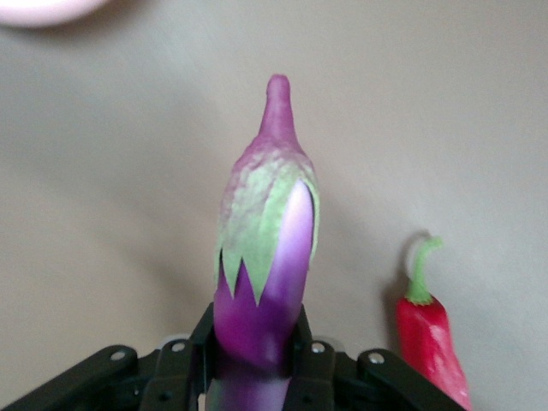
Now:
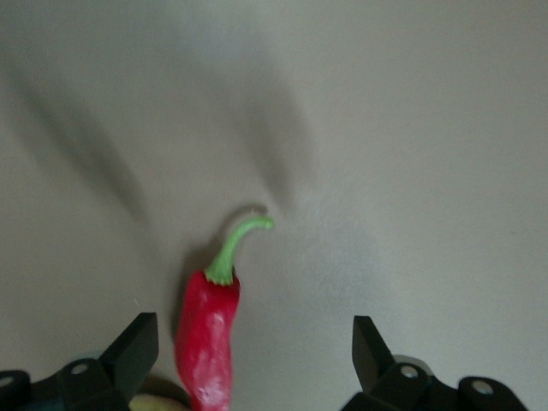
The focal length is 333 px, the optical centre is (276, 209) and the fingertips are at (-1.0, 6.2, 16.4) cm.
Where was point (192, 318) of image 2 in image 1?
[417, 336]
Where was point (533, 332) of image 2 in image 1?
out of view
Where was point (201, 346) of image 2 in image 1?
[435, 356]
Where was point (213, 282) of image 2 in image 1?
[420, 304]
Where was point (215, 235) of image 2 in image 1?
[398, 268]
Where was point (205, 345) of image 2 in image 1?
[438, 354]
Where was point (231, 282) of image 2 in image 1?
[432, 299]
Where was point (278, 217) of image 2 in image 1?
[440, 233]
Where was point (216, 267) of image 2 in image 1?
[415, 292]
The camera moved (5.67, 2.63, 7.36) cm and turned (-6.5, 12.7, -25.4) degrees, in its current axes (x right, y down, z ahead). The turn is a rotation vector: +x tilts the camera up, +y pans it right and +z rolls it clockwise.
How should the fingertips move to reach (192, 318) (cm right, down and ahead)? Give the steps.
Match in image 1: (417, 336)
Lens distortion: small
Corrected for the turn = (417, 336) rotated by (6.5, -12.7, 25.4) degrees = (282, 319)
Disparity in x = 282 - 192 = 90 px
Pixels from centre = 282 - 276 = 6 px
Depth = (focal length × move right - pixels from centre × move ahead) / disparity = (333 × 5.67 - 6 × 7.36) / 90 = (1888.11 - 44.16) / 90 = 1843.95 / 90 = 20.5 cm
Right of the camera = (x - centre x) × depth / focal length = (192 - 276) × 20.5 / 333 = -5.2 cm
Down from the camera = (y - centre y) × depth / focal length = (318 - 209) × 20.5 / 333 = 6.7 cm
Offset = (right, down, depth) - fingertips = (-5.2, 6.7, 20.5) - (-1.0, 6.2, 16.4) = (-4.2, 0.5, 4.1) cm
Between the fingers? no
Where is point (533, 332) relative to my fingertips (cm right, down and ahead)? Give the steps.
Match in image 1: out of view, so can't triangulate
Estimated depth ≈ 27.5 cm
Right of the camera ≈ 21.4 cm
Down from the camera ≈ 10.3 cm
Offset = (right, down, depth) - fingertips = (21.4, 10.3, 27.5) - (-1.0, 6.2, 16.4) = (22.4, 4.1, 11.1) cm
Between the fingers? no
